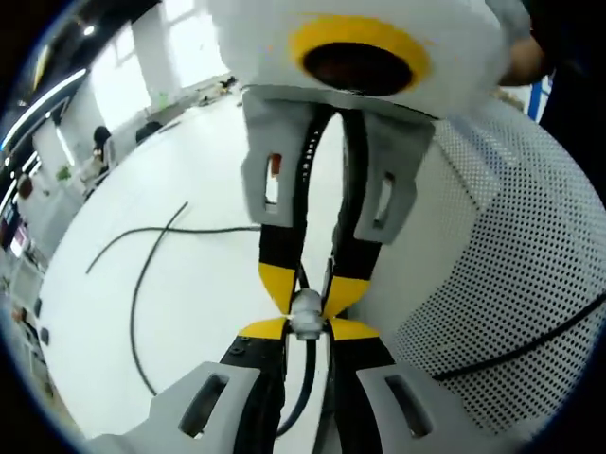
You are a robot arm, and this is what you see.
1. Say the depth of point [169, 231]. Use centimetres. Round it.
Close to 32cm.
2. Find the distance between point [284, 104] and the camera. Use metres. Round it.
Point [284, 104] sits about 0.07m away.
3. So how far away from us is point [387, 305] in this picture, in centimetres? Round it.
Depth: 21cm.
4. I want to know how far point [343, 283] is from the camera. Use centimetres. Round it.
10cm or so.
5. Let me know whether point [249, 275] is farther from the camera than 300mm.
No.
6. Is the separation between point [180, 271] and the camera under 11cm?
No.
